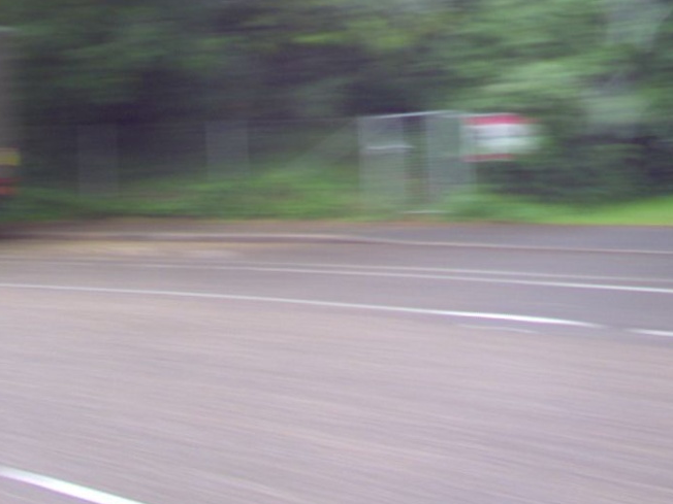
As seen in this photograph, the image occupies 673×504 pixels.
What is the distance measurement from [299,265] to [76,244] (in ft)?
16.5

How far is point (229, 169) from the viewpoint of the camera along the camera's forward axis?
18.4 metres

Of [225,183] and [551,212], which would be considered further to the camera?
[225,183]

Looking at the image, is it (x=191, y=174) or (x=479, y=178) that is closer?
(x=479, y=178)

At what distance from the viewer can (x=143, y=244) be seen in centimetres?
1493

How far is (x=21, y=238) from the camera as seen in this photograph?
16.0m

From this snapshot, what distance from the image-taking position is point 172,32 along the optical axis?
54.6 ft

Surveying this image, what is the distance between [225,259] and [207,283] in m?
2.12

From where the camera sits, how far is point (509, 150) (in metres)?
15.1

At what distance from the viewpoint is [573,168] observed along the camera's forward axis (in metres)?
16.2

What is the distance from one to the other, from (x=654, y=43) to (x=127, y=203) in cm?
1018

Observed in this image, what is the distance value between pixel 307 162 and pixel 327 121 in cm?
241

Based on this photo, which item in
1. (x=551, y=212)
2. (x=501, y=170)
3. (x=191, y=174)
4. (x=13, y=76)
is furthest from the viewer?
(x=191, y=174)

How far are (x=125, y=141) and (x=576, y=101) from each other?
821 cm

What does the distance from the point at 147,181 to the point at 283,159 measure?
241 cm

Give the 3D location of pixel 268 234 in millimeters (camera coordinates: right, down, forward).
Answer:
(-958, -258, 15012)

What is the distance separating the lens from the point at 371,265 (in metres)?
11.5

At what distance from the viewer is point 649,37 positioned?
1907 cm

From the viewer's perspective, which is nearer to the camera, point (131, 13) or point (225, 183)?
point (225, 183)

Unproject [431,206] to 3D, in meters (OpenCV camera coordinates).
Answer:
(1.49, -0.69, 15.88)

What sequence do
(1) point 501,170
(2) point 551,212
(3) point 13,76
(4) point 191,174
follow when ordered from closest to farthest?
(2) point 551,212 < (1) point 501,170 < (3) point 13,76 < (4) point 191,174

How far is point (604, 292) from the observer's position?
28.8ft

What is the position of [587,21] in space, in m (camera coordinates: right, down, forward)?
(5.15, -4.59, 20.40)
